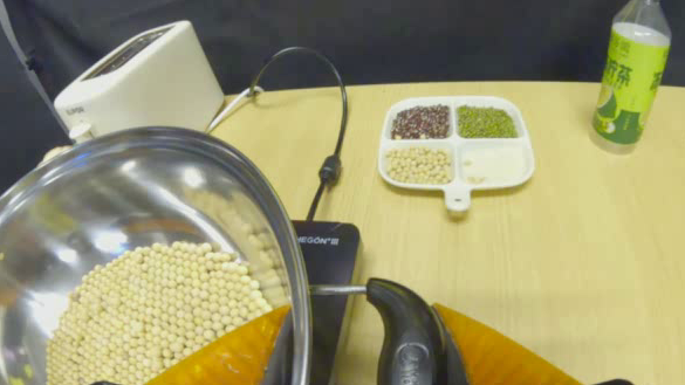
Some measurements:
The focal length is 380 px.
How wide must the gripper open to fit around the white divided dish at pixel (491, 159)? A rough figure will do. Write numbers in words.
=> Seventeen centimetres.
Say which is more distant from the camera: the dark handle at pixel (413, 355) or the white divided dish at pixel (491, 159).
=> The white divided dish.
